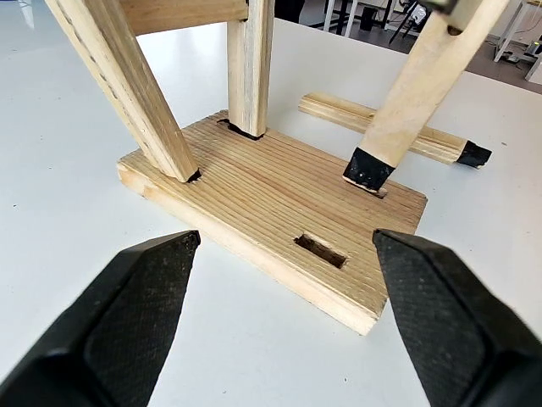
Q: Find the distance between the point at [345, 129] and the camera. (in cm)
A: That's 34 cm.
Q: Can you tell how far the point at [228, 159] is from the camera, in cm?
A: 24 cm, roughly.
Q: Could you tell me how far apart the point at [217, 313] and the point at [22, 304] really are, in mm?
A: About 122 mm, straight-line.
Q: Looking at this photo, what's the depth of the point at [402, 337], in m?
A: Somewhere near 0.08 m.
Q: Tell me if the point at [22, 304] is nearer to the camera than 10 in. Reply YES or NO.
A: YES
